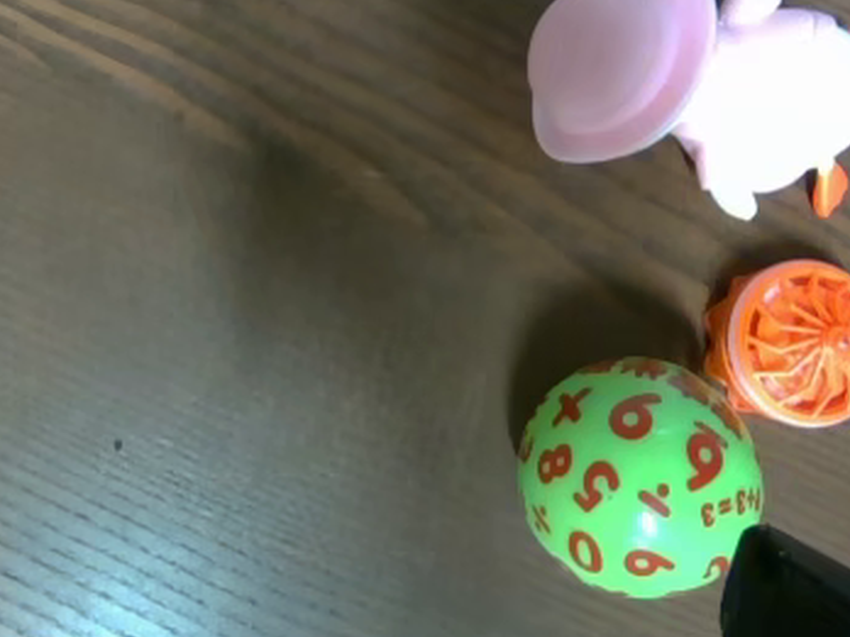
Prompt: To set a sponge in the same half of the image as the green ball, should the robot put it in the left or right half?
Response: Right.

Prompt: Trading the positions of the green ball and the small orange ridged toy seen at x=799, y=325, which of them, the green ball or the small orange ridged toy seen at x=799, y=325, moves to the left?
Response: The small orange ridged toy.

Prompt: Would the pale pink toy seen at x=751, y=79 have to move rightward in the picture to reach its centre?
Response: No.

